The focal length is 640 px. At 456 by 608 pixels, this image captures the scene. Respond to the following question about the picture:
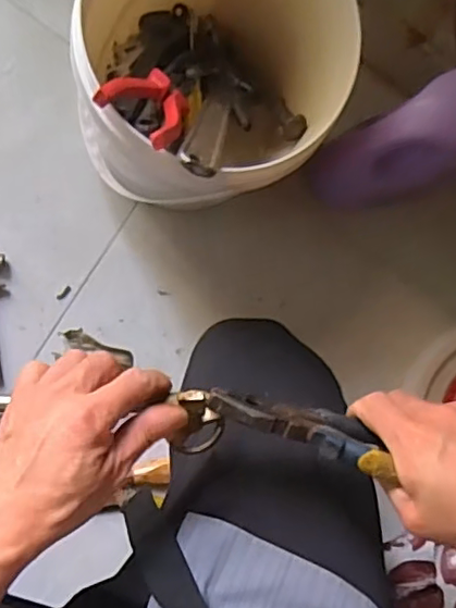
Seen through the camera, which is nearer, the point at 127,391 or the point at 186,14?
the point at 127,391

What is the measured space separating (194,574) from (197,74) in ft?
1.48

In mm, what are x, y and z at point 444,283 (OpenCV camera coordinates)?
(242, -22, 747)

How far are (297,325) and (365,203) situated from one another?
0.492ft

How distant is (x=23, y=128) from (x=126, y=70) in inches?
5.74

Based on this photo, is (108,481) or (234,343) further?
(234,343)

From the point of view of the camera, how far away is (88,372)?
39.9cm

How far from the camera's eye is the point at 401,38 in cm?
73.1

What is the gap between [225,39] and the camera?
2.288 feet

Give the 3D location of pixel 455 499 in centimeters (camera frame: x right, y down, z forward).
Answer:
(13.6, 11.8, 38.8)

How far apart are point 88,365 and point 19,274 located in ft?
1.00

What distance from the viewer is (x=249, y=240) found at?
2.313 feet

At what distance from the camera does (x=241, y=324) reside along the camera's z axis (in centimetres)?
63.7

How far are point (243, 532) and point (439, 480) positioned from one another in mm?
148

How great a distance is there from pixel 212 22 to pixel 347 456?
48.3 centimetres

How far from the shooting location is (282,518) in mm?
467

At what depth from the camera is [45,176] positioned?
26.96 inches

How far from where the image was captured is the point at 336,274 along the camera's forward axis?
2.427 feet

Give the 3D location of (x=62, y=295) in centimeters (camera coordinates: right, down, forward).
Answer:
(-17.7, -0.9, 67.8)

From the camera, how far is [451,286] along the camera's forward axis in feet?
2.46

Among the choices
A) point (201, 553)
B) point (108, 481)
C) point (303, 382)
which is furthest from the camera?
point (303, 382)

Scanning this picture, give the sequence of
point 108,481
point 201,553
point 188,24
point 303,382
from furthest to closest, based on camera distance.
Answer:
point 188,24 > point 303,382 > point 201,553 > point 108,481

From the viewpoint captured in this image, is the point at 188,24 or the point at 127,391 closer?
the point at 127,391
